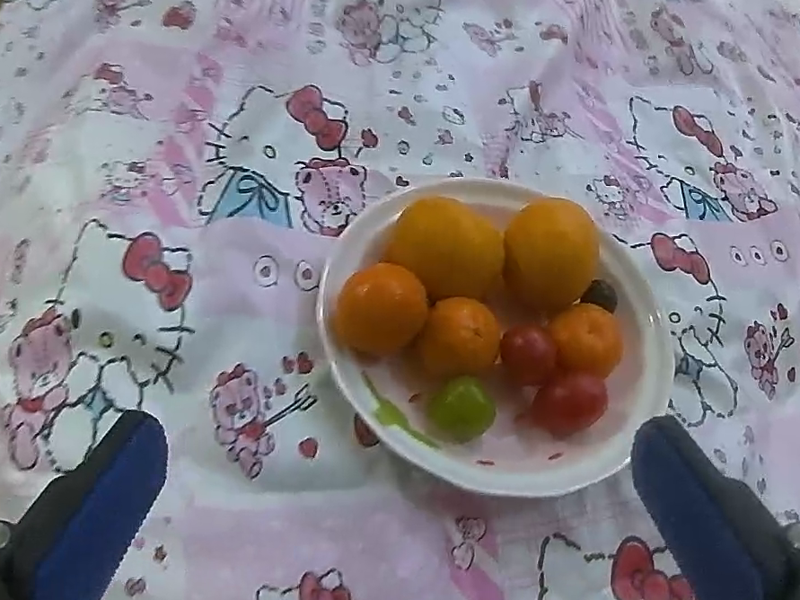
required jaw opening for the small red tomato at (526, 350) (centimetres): 2.9
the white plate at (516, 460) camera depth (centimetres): 25.1
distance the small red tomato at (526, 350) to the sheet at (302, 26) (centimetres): 33.1
